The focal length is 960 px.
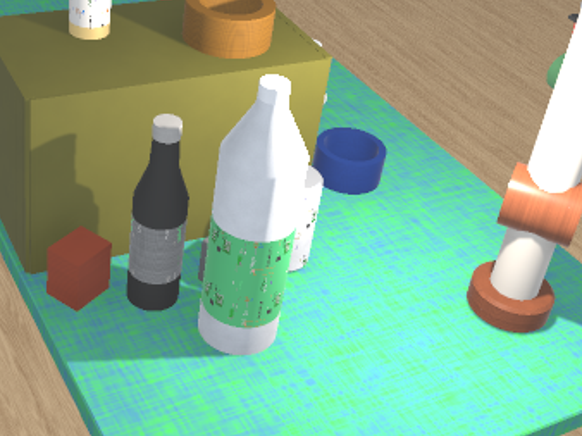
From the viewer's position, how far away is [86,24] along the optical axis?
3.523 feet

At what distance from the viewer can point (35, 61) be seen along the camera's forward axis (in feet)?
3.372

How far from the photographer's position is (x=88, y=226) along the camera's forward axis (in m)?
1.098

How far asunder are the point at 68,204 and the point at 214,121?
191 millimetres

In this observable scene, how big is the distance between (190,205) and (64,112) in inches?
8.85

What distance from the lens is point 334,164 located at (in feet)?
4.281

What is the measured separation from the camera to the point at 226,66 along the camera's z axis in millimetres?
1080

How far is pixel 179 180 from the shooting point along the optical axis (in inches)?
39.49

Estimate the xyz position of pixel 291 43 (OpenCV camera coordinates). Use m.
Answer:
(0.001, -0.208, 1.149)

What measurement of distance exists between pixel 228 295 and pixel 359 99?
63.3 centimetres

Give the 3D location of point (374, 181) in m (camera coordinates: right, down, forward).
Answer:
(0.114, -0.050, 1.332)

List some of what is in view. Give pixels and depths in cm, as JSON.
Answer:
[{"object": "block", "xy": [78, 267], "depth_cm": 102.4}, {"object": "bottle", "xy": [159, 223], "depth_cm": 100.8}]

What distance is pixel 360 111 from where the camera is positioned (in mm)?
1517

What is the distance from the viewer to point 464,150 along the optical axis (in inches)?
105.78
